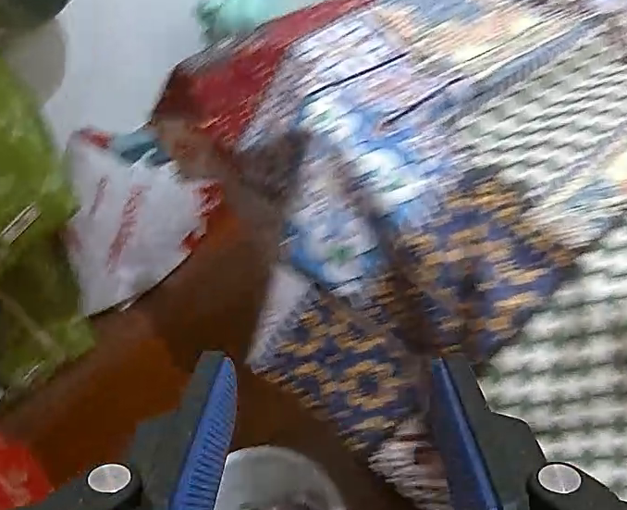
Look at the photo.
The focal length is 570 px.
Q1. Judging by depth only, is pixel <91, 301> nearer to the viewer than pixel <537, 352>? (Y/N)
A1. N

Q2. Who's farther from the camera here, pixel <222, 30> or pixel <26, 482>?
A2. pixel <222, 30>

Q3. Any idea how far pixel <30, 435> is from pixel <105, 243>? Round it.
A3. 39cm

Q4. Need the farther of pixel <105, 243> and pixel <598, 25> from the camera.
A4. pixel <105, 243>

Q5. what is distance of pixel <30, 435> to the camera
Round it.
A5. 92cm

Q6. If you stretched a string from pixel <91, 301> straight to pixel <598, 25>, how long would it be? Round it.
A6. 93cm

